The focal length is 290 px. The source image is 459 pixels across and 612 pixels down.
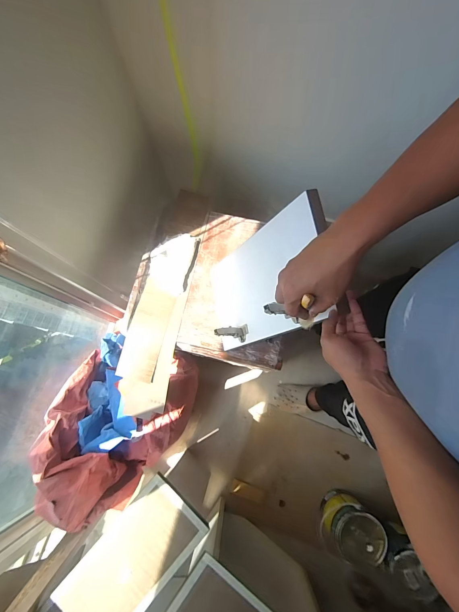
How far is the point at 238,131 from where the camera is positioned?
2.887 feet

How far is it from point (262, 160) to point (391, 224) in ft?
2.448

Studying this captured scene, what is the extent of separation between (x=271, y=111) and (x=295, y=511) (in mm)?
1430

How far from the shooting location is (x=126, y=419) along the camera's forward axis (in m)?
0.915

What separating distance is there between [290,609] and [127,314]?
3.919 feet

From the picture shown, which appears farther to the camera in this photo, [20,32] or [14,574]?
[14,574]

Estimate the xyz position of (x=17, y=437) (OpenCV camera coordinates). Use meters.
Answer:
(-0.667, 0.416, 0.923)

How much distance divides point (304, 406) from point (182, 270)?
78.2cm

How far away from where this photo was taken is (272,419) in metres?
1.259

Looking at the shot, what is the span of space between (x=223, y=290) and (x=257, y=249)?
0.169 metres

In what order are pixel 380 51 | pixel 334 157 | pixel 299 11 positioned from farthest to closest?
pixel 334 157 → pixel 380 51 → pixel 299 11

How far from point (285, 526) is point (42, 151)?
160.1 centimetres

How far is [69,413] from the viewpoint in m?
0.929

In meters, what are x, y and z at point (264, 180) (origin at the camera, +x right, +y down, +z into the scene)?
(0.121, -0.437, 1.017)

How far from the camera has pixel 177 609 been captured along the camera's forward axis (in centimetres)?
76.2

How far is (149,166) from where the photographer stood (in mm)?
1109

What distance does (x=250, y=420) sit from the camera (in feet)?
4.132

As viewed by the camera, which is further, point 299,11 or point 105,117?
point 105,117

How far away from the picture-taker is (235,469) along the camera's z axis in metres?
1.212

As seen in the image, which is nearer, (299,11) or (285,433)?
(299,11)

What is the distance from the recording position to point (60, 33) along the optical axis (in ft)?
2.429

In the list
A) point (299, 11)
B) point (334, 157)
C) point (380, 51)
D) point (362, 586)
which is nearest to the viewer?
point (299, 11)

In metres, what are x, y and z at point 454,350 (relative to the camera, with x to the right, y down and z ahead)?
(0.206, 0.040, 0.268)
